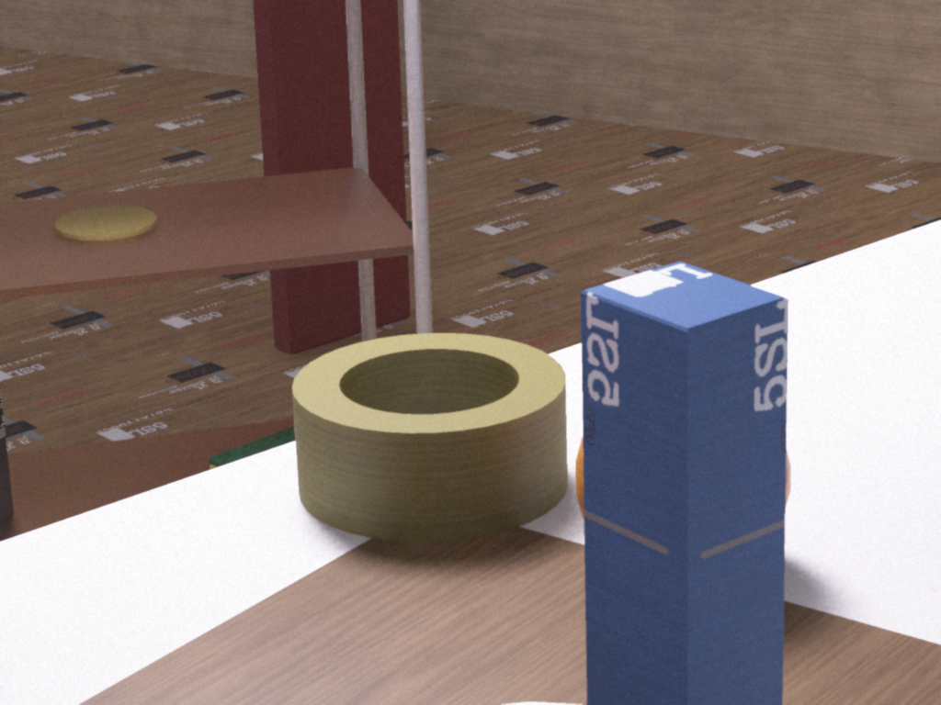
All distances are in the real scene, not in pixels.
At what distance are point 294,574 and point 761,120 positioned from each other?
3.13m

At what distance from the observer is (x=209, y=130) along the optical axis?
4205 mm

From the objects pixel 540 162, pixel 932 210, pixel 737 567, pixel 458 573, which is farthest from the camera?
pixel 540 162

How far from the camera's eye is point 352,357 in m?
1.08

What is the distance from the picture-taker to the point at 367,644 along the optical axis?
3.046ft

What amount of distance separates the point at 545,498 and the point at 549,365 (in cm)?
6.2

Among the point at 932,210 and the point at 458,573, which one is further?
the point at 932,210

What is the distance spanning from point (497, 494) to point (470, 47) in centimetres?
331.4

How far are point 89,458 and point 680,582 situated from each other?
158.1cm

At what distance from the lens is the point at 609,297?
2.369 feet

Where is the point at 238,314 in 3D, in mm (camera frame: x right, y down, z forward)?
(-311, -51, 3336)

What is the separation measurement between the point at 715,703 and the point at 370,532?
0.970ft

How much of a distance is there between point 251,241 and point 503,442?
3.556ft

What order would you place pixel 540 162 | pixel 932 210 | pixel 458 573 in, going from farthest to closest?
1. pixel 540 162
2. pixel 932 210
3. pixel 458 573

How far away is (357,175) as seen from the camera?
7.329 ft

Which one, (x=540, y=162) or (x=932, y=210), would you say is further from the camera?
(x=540, y=162)

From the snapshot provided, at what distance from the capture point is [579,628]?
936 mm

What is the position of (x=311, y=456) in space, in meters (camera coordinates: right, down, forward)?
(-0.065, 0.043, 1.027)

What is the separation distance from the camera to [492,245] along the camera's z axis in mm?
3578

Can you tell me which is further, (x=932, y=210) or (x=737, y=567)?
(x=932, y=210)

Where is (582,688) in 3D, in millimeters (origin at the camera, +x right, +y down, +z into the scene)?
(40, 120, 892)

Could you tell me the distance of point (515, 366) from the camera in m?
1.06

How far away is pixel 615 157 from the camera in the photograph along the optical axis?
13.060ft
